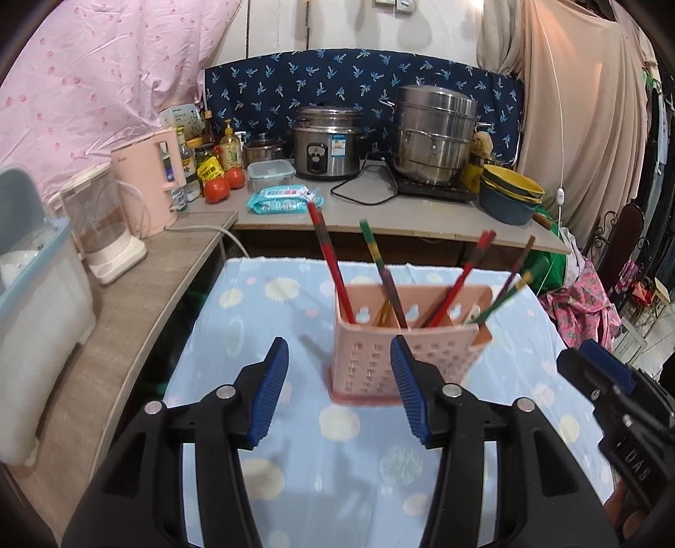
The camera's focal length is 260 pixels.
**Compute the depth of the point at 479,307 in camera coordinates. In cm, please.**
29.1

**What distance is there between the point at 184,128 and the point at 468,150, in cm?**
108.3

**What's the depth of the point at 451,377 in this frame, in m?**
0.289

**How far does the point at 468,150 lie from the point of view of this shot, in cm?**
71.6

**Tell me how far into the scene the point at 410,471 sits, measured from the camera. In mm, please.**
225

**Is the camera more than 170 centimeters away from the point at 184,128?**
no

